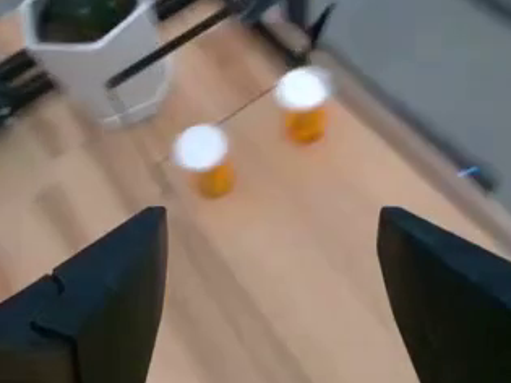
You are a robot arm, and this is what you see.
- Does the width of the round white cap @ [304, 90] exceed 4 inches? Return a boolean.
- False
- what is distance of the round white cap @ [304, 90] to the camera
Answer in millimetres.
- 476 millimetres.
